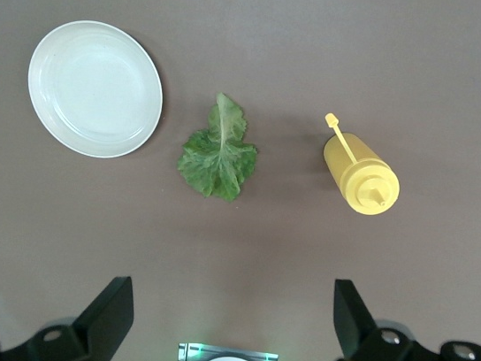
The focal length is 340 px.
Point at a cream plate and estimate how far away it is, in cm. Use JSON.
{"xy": [95, 88], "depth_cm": 51.9}
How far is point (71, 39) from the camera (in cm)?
48.9
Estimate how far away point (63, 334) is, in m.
0.108
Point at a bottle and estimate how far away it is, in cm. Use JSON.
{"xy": [361, 176], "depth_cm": 38.3}
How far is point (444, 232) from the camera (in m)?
0.583
